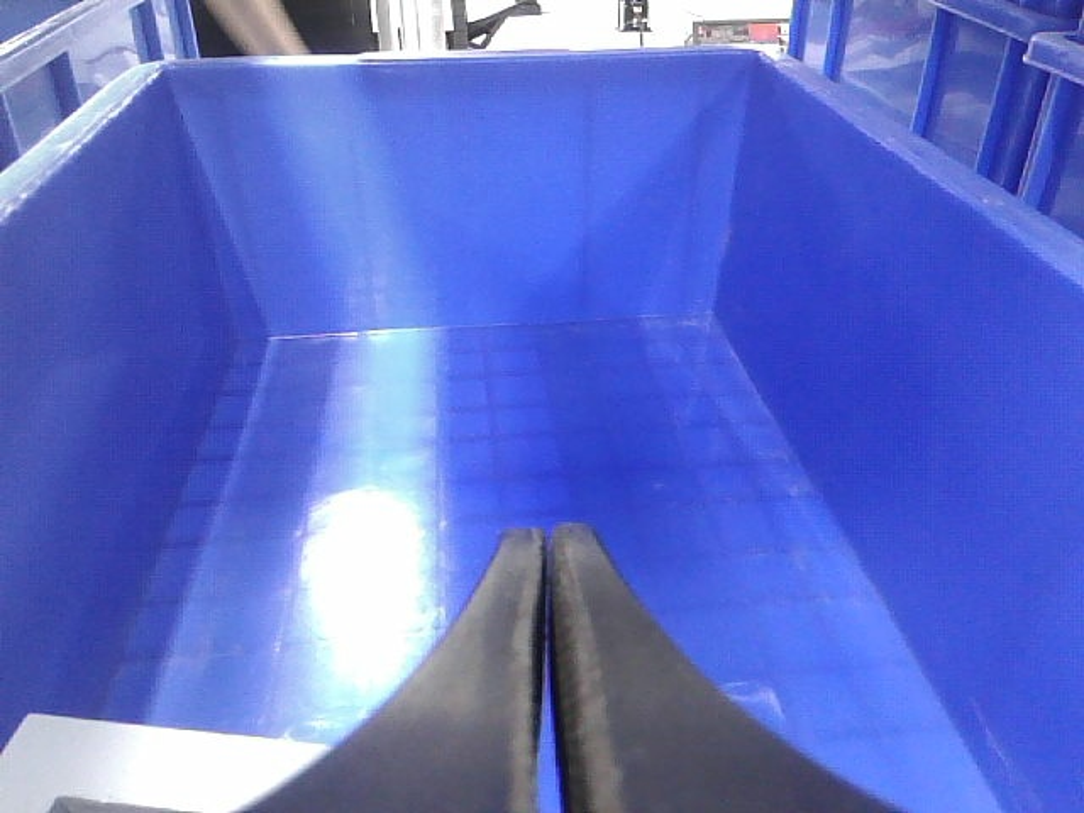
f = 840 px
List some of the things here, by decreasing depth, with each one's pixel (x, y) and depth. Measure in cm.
- blue plastic crate: [956, 70]; 61.6 cm
- blue plastic crate: [51, 66]; 55.9 cm
- blue plastic bin: [288, 348]; 53.8 cm
- blue plastic crate: [1056, 168]; 48.9 cm

